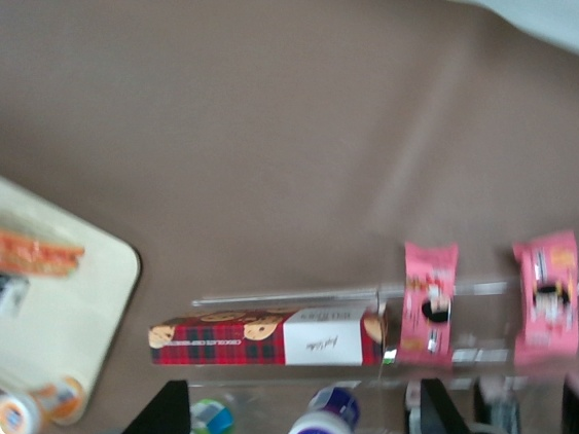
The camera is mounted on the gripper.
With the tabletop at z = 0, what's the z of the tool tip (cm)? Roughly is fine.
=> 32 centimeters
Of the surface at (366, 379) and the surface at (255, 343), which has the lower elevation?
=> the surface at (366, 379)
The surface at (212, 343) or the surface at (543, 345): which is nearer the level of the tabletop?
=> the surface at (543, 345)
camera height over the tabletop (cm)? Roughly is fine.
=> 48 centimeters
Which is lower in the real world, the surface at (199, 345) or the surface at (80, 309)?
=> the surface at (80, 309)
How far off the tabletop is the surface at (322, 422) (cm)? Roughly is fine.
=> 17 centimeters
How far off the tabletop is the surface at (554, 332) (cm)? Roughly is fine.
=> 7 centimeters
